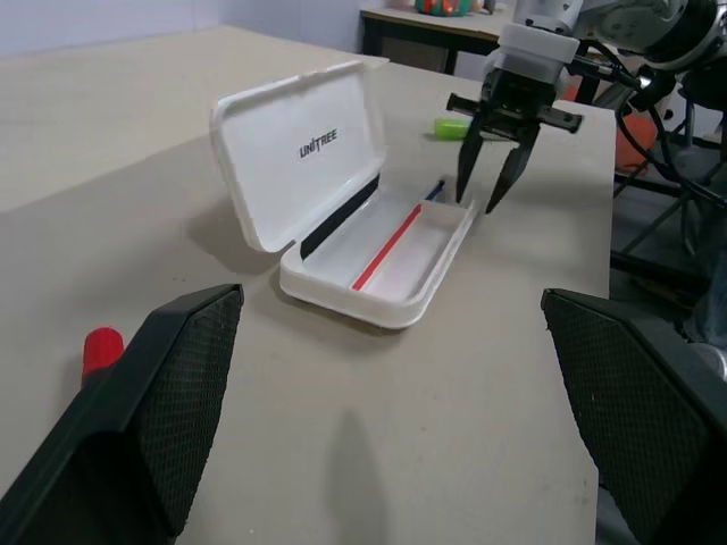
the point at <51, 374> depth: 20.8 cm
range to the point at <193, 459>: 7.3 cm
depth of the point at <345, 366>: 22.9 cm
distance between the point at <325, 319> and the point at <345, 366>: 3.7 cm
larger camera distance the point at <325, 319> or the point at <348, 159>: The point at <348, 159>
